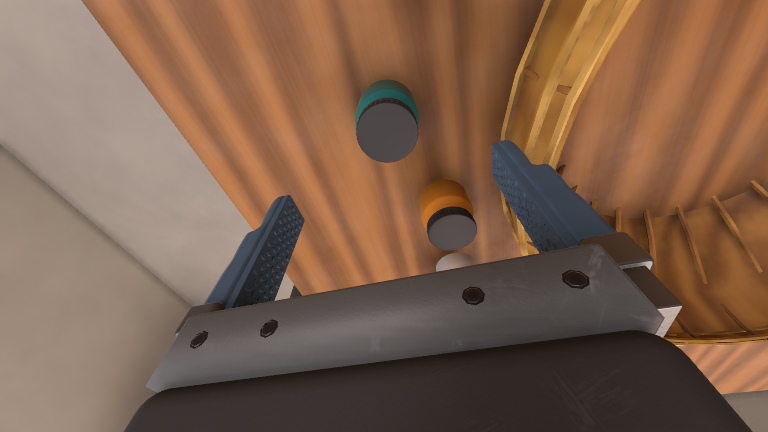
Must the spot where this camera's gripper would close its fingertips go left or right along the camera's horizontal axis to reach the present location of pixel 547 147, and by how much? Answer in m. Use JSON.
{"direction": "right", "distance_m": 0.089}

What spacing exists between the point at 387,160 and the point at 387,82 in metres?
0.07

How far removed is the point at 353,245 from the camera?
375 millimetres

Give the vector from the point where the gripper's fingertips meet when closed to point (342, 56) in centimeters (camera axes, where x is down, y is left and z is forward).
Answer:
(-12.1, 3.8, 8.5)

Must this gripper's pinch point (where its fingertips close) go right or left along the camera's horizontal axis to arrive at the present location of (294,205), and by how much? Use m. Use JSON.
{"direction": "left", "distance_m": 0.054}

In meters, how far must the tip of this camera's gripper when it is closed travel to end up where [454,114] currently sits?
0.15

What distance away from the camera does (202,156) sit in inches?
11.70

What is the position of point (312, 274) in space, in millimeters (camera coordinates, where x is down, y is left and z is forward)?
(87, 106, 412)

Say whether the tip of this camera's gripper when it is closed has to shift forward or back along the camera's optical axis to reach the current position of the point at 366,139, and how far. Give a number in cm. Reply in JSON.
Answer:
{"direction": "forward", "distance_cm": 6.7}

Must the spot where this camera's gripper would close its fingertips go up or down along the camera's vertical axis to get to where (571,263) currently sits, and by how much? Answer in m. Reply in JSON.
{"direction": "down", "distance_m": 0.027}

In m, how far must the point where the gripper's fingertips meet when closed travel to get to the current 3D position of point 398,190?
0.17

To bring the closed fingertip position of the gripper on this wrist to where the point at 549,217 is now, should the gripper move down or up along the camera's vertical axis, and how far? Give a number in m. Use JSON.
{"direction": "down", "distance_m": 0.017}

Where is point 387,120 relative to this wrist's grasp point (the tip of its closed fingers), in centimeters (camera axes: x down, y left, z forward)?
(-5.6, 0.0, 5.8)

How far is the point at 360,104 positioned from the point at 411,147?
0.06 metres

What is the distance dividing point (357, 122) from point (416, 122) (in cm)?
4.6

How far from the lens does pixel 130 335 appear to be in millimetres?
1374

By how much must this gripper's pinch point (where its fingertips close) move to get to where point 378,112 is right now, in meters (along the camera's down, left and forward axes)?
(-0.061, 0.007, 0.054)

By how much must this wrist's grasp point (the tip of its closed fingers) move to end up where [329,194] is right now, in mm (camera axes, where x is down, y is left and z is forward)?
(-8, 67, 172)

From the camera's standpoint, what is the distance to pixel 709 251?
32.3cm

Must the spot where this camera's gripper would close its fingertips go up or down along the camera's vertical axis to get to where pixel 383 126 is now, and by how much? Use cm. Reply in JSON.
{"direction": "up", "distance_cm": 5.2}
